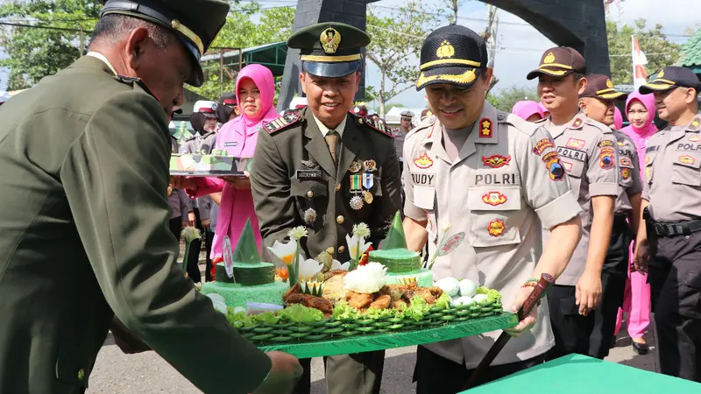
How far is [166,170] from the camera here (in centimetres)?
139

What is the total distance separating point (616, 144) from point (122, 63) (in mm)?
3291

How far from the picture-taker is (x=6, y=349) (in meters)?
1.33

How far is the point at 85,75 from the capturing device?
1416mm

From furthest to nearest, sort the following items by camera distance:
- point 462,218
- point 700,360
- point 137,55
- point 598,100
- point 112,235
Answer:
point 598,100, point 700,360, point 462,218, point 137,55, point 112,235

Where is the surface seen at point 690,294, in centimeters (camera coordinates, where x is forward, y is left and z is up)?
(420, -220, -63)

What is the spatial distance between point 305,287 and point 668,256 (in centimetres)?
320

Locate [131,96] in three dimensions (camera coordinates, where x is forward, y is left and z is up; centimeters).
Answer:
(133, 45, 20)

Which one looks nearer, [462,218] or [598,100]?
[462,218]

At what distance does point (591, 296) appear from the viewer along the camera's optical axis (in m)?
3.24

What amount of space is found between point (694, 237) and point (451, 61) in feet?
8.90

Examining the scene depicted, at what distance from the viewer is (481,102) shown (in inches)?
103

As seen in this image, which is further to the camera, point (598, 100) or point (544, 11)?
point (544, 11)

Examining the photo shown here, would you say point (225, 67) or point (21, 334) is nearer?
point (21, 334)

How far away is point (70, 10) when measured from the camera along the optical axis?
2725 centimetres

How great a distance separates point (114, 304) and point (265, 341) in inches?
26.2

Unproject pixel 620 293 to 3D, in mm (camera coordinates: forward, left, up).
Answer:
(4465, -1855, -665)

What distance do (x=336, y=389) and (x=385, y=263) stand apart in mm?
858

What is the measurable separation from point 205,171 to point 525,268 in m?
1.90

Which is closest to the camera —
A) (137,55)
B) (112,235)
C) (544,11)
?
(112,235)

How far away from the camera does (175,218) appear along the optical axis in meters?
7.01

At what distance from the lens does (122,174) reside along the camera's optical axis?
4.10 ft

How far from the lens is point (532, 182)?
254 cm
